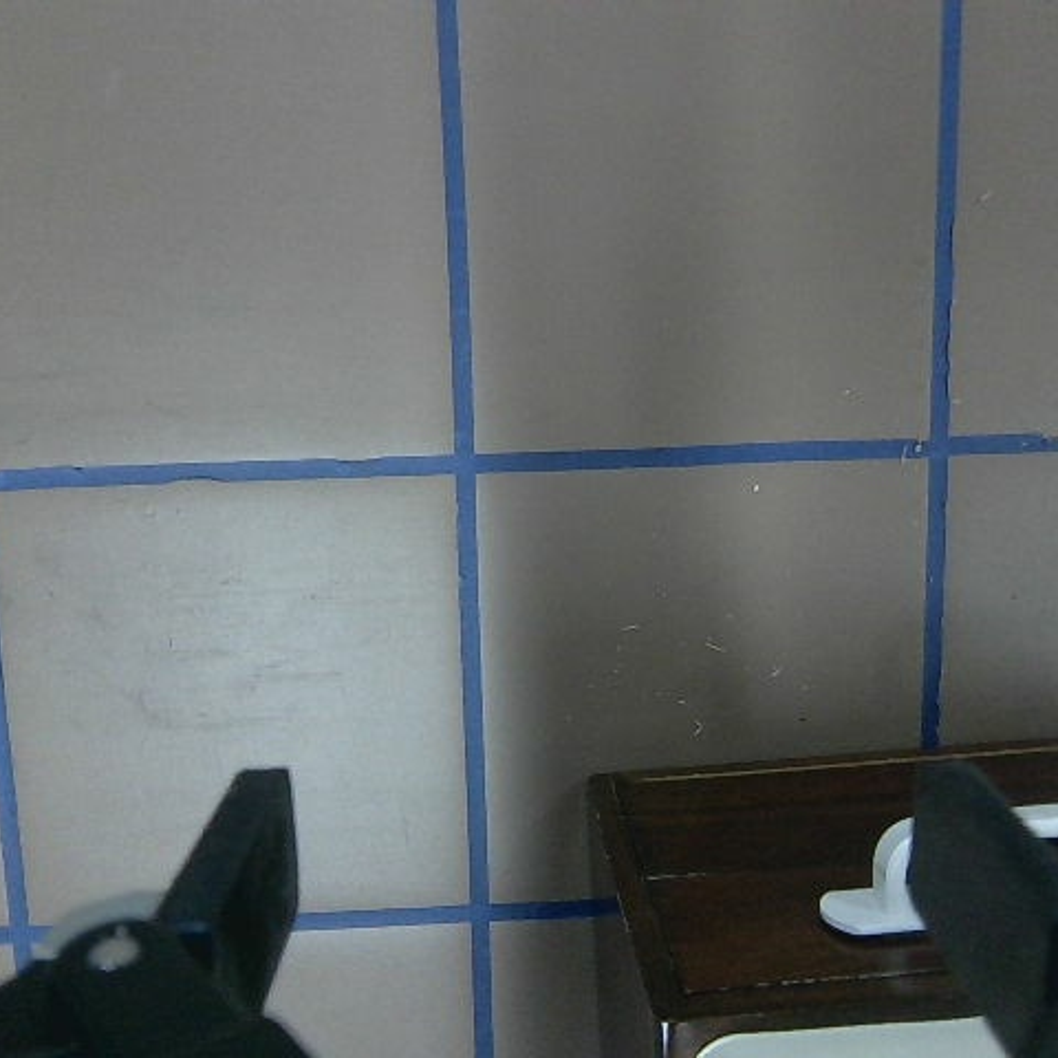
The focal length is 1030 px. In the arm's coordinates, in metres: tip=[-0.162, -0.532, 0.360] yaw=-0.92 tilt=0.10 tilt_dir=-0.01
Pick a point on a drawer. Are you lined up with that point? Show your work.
Drawer: at (757, 849)
Where the gripper would land: (524, 513)
Gap right in the image ~ 0.096 m
Gap up in the image ~ -0.141 m
Image right, in the arm's axes = (cos(yaw), sin(yaw)) = (cos(-0.92), sin(-0.92)) = (0.606, -0.796)
Image up, in the arm's axes = (-sin(yaw), cos(yaw)) = (0.796, 0.606)
Move = gap right * image right + gap up * image up = 0.096 * (0.606, -0.796) + (-0.141) * (0.796, 0.606) = (-0.054, -0.162) m
New position = tip + move = (-0.162, -0.532) + (-0.054, -0.162) = (-0.216, -0.694) m
Length of the move = sqrt((-0.054)**2 + (-0.162)**2) = 0.171 m
Lined up (within 0.02 m)? 0.171 >= 0.02, so no
